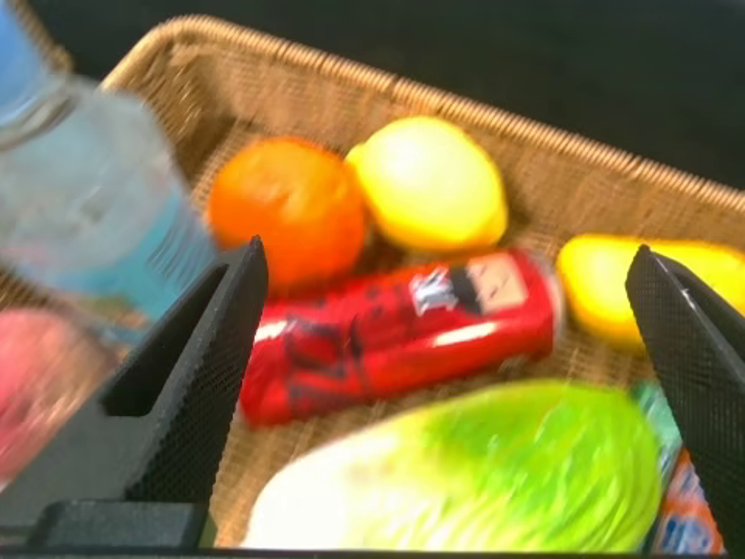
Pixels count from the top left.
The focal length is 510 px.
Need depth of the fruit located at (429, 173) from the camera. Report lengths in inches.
9.6 in
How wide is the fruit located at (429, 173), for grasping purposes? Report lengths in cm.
6.5 cm
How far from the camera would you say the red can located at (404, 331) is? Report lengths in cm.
22.0 cm
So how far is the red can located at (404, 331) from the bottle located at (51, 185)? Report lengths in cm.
13.6 cm
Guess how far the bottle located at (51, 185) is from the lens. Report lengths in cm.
13.4 cm
